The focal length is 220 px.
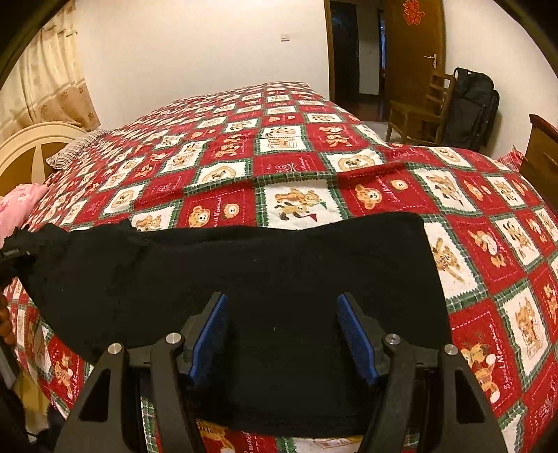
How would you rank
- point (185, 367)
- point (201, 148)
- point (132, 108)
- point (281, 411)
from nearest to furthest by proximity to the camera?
point (185, 367)
point (281, 411)
point (201, 148)
point (132, 108)

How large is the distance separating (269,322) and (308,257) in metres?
0.051

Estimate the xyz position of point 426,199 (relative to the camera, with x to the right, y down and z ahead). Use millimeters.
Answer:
(156, -43, 189)

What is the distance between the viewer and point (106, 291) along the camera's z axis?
0.147m

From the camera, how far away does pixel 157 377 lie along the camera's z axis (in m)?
0.049

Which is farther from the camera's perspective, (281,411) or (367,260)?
(367,260)

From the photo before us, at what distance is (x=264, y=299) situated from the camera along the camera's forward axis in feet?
0.435

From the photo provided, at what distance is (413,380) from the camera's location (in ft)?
0.155

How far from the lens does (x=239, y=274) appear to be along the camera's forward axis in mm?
145

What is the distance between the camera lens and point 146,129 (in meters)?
0.709

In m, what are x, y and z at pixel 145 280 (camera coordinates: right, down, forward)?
(-0.115, 0.034, 0.153)

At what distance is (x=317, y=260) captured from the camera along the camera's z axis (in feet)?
0.469

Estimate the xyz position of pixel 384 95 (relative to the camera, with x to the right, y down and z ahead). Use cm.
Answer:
(131.2, -182.6, 202.8)

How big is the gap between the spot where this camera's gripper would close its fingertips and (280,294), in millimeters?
4

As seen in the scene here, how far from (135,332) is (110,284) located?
0.065 metres

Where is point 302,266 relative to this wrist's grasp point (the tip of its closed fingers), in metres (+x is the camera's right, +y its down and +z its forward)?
(0.013, -0.019, 0.013)

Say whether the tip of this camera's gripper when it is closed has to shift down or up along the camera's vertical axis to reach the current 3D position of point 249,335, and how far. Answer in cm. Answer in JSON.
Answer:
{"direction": "down", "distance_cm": 2.1}

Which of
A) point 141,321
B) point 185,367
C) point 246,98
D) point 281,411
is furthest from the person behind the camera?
point 246,98

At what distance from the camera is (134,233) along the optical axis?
195 millimetres

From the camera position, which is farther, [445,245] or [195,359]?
[445,245]

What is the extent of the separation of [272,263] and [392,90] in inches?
109.31

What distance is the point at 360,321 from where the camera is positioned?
8.3cm

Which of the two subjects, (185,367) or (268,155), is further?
(268,155)

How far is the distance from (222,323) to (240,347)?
0.025 m

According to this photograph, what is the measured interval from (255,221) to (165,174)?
240 millimetres

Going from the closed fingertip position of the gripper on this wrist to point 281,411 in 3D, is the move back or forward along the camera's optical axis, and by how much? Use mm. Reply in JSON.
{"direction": "back", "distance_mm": 44}

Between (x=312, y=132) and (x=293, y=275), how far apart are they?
1.091 feet
